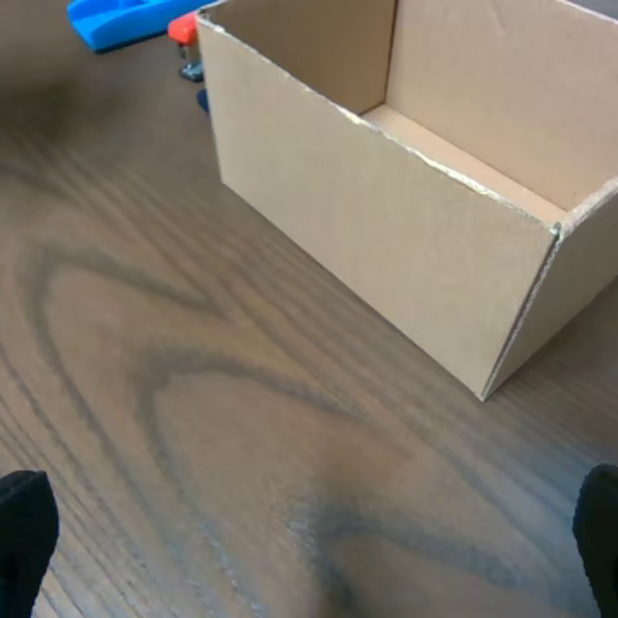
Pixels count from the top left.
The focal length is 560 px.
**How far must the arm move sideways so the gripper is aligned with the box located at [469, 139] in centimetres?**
9.0 to the right

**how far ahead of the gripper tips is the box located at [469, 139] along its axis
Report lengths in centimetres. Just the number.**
25.9

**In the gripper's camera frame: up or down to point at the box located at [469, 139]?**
up

